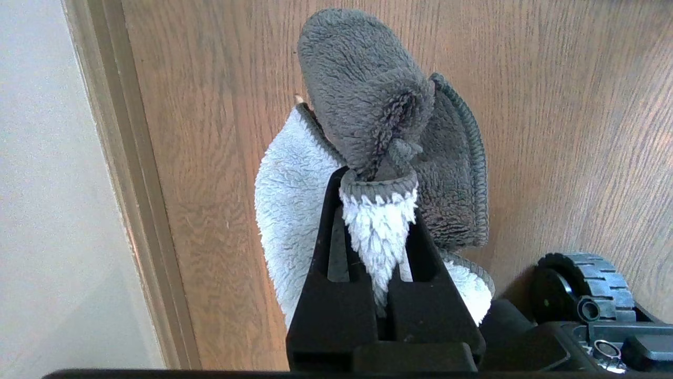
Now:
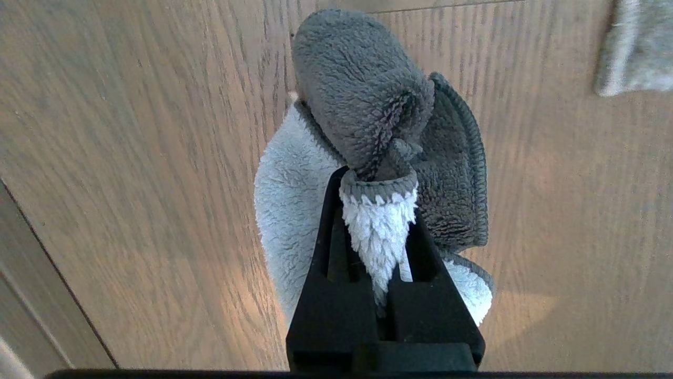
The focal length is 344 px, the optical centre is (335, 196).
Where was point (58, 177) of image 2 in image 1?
[167, 34]
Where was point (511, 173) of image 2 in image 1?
[428, 47]
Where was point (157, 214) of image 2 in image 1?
[222, 64]
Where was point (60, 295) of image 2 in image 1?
[146, 123]
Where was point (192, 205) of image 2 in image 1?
[245, 59]
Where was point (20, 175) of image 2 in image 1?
[145, 31]
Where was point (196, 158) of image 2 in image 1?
[253, 26]
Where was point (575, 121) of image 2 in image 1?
[458, 16]
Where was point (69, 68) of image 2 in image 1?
out of view
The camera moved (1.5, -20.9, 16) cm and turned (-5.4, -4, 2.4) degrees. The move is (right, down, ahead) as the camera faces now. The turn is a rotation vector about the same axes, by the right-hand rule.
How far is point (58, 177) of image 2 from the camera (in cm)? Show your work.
In image 1: (167, 34)
Lens distortion: small
With the camera's turn undone = (167, 34) rotated by (5.4, 4, -2.4) degrees = (181, 6)
Parallax in y = 6 − 177 = -171 px
Pixels from centre = 6 − 196 = -190 px
Depth = (focal length × move down − pixels from centre × move ahead) / parallax = (344 × (-20.9) − (-190) × 16) / (-171) = (-7189.6 − (-3040)) / (-171) = -4149.6 / (-171) = 24.3 cm
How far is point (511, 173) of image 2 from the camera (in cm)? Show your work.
In image 1: (428, 47)
Lens distortion: small
With the camera's turn undone = (428, 47) rotated by (5.4, 4, -2.4) degrees = (452, -2)
Parallax in y = -2 − 173 = -175 px
Pixels from centre = -2 − 196 = -198 px
Depth = (focal length × move down − pixels from centre × move ahead) / parallax = (344 × (-20.9) − (-198) × 16) / (-175) = (-7189.6 − (-3168)) / (-175) = -4021.6 / (-175) = 23.0 cm
